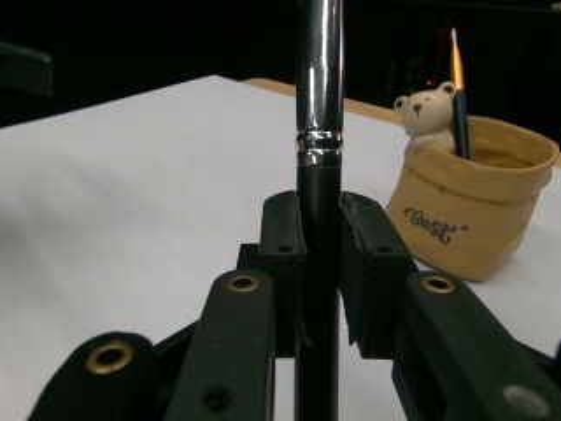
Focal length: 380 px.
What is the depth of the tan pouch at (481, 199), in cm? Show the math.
Real span ≈ 7.2 cm
Opposite edges: (402, 171), (529, 216)
Span in the image = √((529 - 402)² + (216 - 171)²) = 135 px
Distance = focal length × real span / span in the image = 380 × 7.2 / 135 = 20.3 cm
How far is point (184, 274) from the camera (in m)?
0.239
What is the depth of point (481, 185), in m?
0.193
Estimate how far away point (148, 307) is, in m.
0.216
